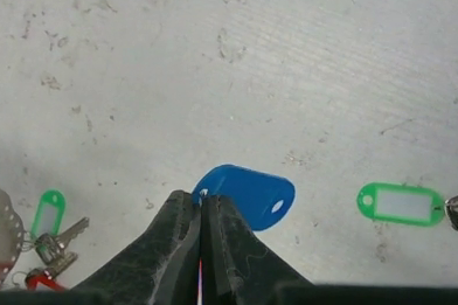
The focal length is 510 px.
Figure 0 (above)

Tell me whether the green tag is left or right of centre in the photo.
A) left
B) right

B) right

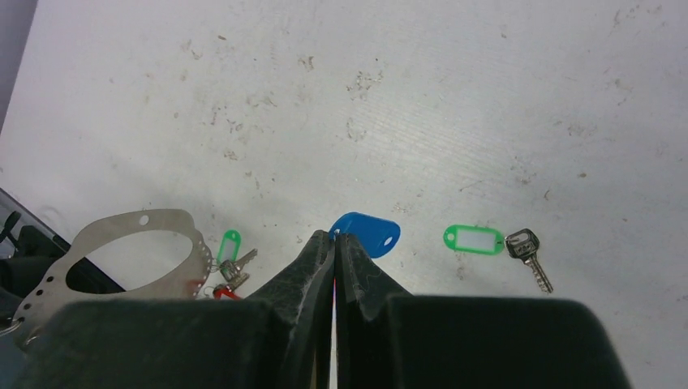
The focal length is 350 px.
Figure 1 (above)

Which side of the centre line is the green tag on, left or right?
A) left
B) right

B) right

